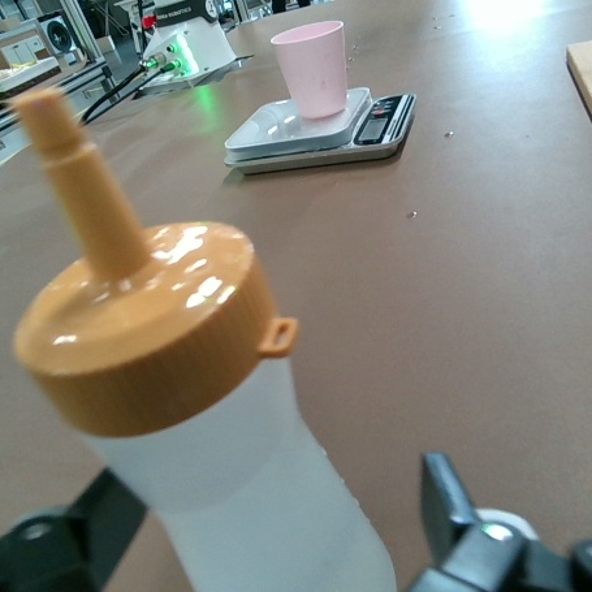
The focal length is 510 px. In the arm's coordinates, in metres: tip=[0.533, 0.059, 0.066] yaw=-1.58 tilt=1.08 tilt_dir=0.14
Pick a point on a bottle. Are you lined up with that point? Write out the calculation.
Bottle: pixel (228, 475)
Going straight down, the gripper lands at: (287, 465)
Gap right in the picture ≈ -0.001 m
Gap up in the picture ≈ -0.028 m
Picture right, in the arm's axes = (cos(yaw), sin(yaw)) = (cos(-1.58), sin(-1.58)) = (-0.009, -1.000)
Picture up, in the arm's axes = (-sin(yaw), cos(yaw)) = (1.000, -0.009)
Move = gap right × picture right + gap up × picture up = -0.001 × (-0.009, -1.000) + (-0.028) × (1.000, -0.009) = (-0.028, 0.001) m
Goal = tip + move = (0.533, 0.059) + (-0.028, 0.001) = (0.505, 0.060) m
Length of the move = √((-0.028)² + 0.001²) = 0.028 m
Lined up (within 0.02 m)? 0.028 ≥ 0.02, so no
